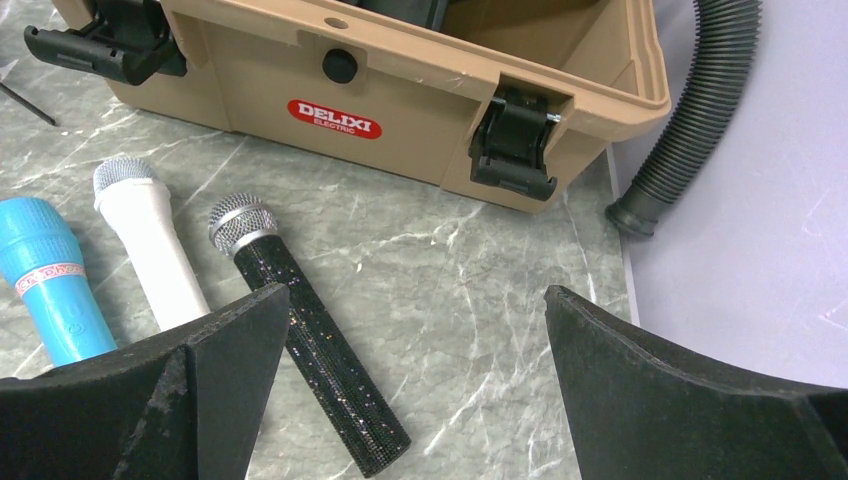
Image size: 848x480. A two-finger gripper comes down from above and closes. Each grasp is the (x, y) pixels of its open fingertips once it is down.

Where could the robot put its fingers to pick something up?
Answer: [[106, 256], [200, 235]]

